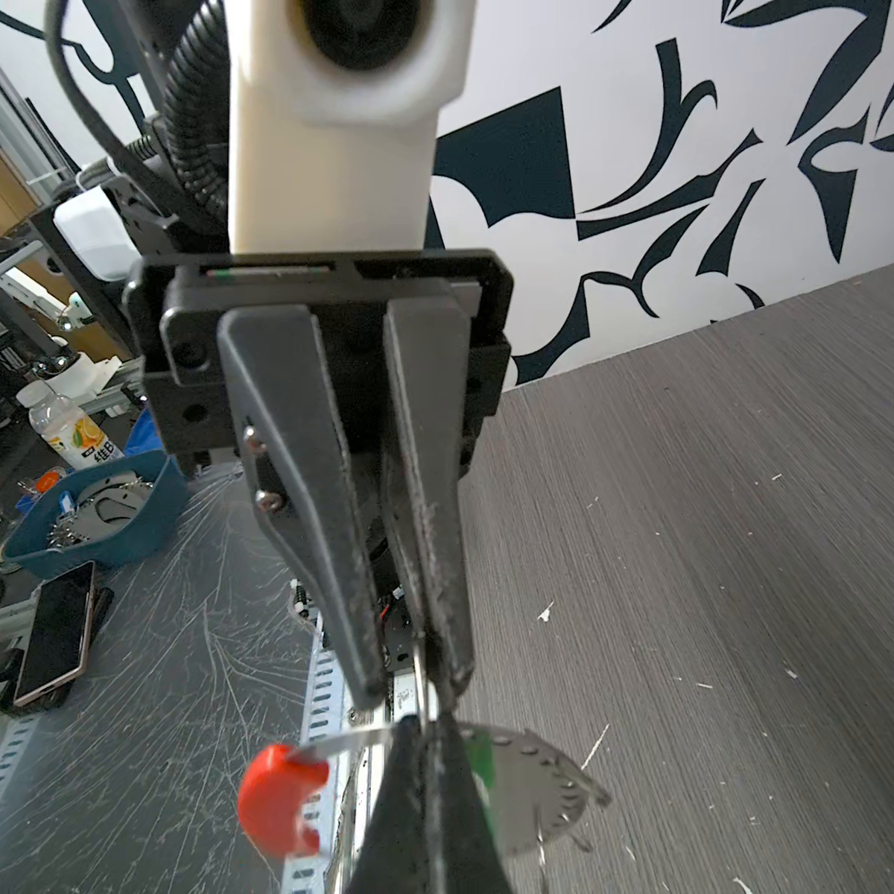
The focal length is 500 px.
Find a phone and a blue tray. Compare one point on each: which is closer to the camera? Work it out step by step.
Phone: at (59, 644), depth ≈ 58.9 cm
Blue tray: at (148, 529), depth ≈ 67.1 cm
Depths: 58.9 < 67.1
Closer: phone
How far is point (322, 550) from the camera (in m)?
0.10
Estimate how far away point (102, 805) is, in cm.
45.5
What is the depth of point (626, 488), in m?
0.51
